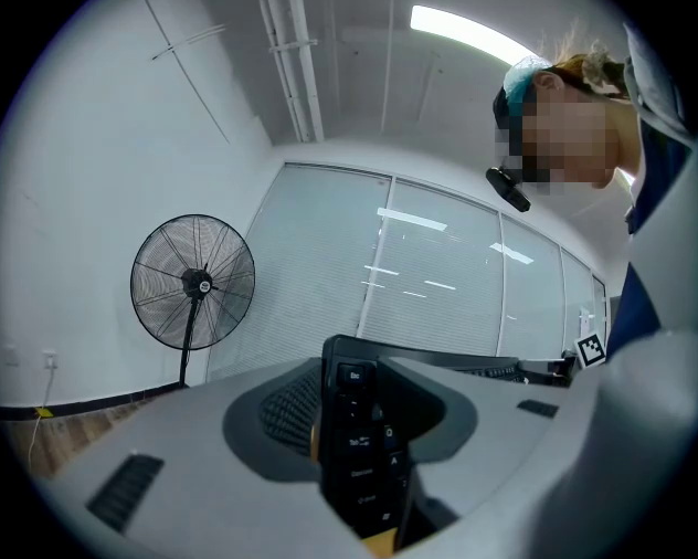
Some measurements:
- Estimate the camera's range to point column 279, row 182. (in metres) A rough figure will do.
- 1.16 metres
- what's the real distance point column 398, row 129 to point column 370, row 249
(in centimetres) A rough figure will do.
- 135 centimetres
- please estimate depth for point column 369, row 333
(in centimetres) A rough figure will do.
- 96 centimetres
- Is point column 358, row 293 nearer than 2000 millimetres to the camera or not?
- yes
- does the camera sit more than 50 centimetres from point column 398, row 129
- yes
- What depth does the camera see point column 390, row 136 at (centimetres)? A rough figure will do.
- 125 centimetres
